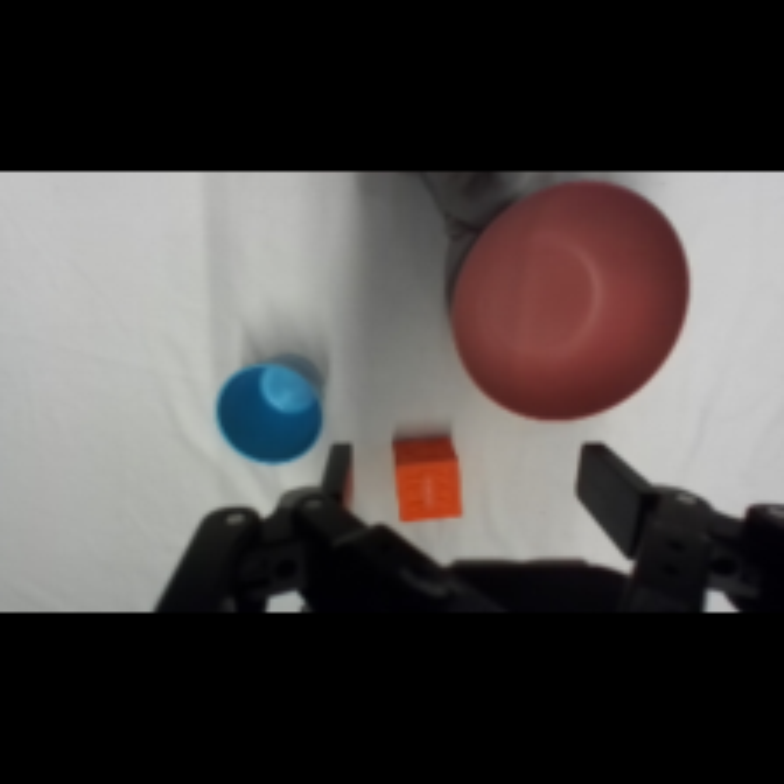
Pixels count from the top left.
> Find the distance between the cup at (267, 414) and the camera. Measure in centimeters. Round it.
38 cm or so.
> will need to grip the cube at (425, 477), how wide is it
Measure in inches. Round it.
I'd put it at 2 in.
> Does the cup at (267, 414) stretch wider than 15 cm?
no
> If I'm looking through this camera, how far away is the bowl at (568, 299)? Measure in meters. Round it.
0.37 m from the camera.
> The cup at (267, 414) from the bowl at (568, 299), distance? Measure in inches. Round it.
About 11 in, straight-line.
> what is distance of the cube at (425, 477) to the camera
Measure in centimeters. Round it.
36 cm.
